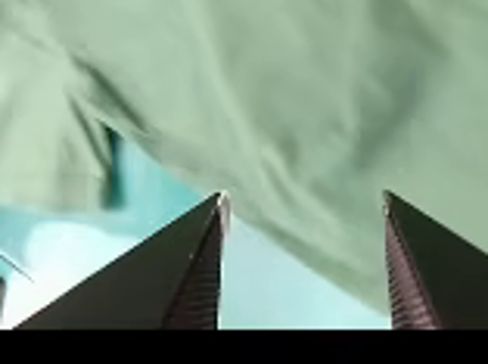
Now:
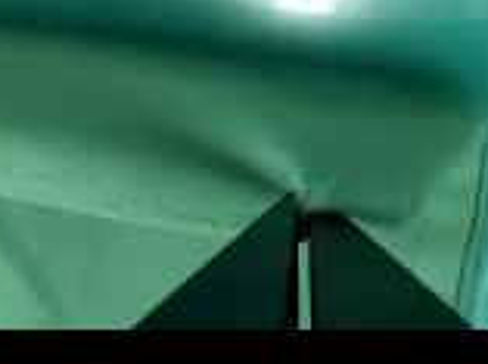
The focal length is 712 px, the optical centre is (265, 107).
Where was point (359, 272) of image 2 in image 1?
on the gripper
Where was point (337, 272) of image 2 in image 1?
on the gripper
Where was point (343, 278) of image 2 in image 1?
on the gripper
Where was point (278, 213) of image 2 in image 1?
on the gripper
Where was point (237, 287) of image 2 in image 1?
on the gripper
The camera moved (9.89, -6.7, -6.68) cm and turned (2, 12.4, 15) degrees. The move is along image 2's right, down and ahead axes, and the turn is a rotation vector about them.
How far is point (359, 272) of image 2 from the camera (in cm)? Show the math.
Match in image 1: it moves with the camera, so can't triangulate
Depth ~ 12.0 cm
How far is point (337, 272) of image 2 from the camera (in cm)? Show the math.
Match in image 1: it moves with the camera, so can't triangulate
Depth ~ 12.2 cm
